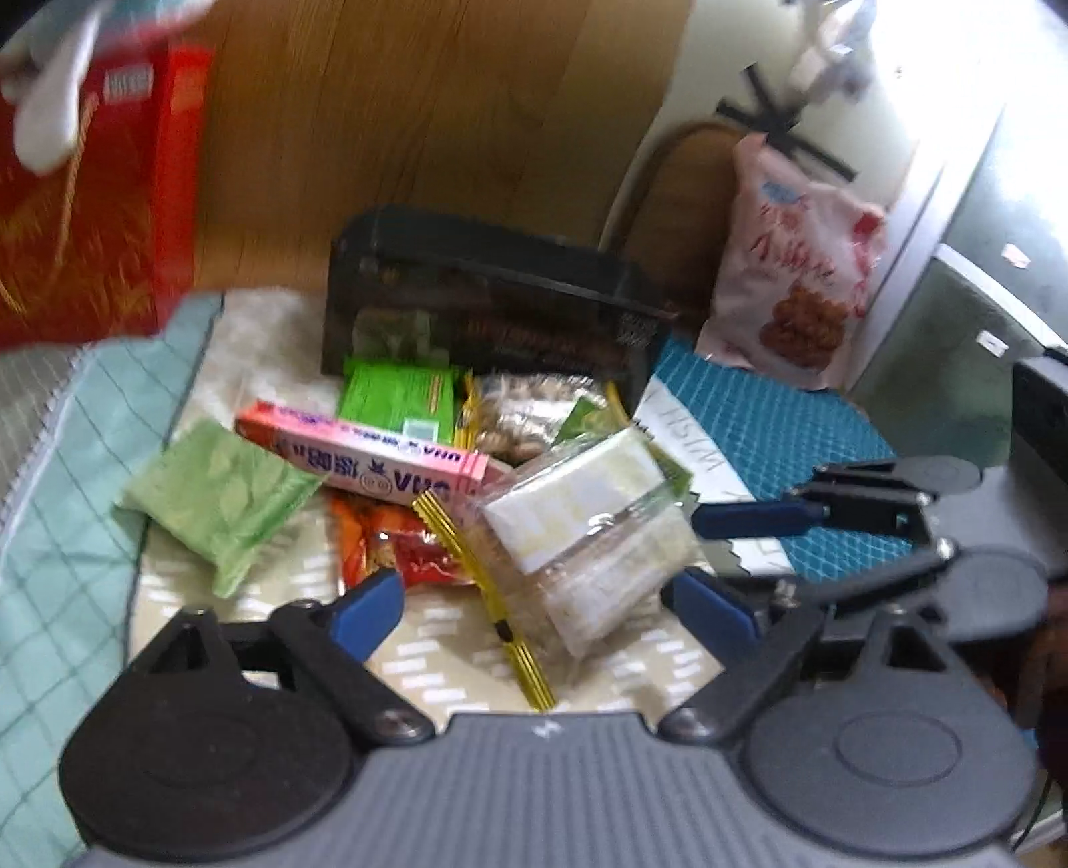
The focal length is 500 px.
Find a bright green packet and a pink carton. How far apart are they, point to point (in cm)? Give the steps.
Bright green packet: pixel (401, 388), depth: about 25.0 cm
Pink carton: pixel (374, 455), depth: about 18.8 cm
Offset in the image plane: about 3.6 cm
Depth offset = 25.0 - 18.8 = 6.2 cm
Straight-line distance = sqrt(offset in the image plane^2 + depth offset^2) = sqrt(3.6^2 + 6.2^2) = 7.2 cm
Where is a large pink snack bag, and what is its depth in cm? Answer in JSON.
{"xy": [795, 268], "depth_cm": 40.4}
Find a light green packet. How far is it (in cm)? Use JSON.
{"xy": [214, 495], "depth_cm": 16.0}
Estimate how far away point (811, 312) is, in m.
0.425
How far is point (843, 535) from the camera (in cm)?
30.9
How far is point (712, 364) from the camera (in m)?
0.428
